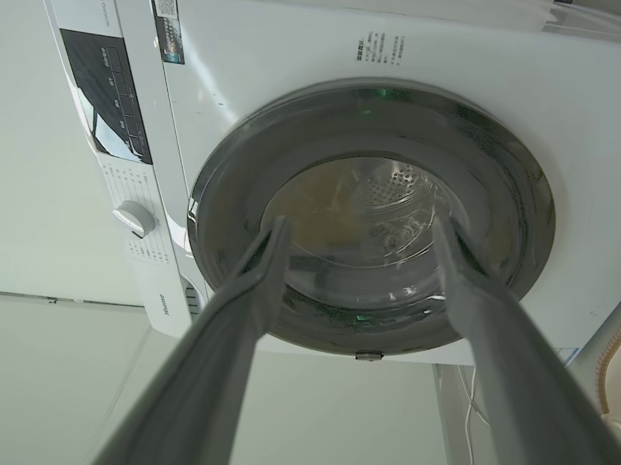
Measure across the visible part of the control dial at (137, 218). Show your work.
Actual span ≈ 5.3 cm
Edges: (121, 203), (150, 231)
Apparent span = √((150 − 121)² + (231 − 203)²) = 40 px
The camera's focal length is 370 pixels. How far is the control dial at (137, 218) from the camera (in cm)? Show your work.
Distance = focal length × actual span / apparent span = 370 × 5.3 / 40 = 49.0 cm
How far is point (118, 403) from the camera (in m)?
1.104
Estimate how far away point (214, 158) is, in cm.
39.7
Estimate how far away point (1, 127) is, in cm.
101.0
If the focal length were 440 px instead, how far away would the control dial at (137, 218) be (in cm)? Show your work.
Distance = focal length × actual span / apparent span = 440 × 5.3 / 40 = 58.3 cm
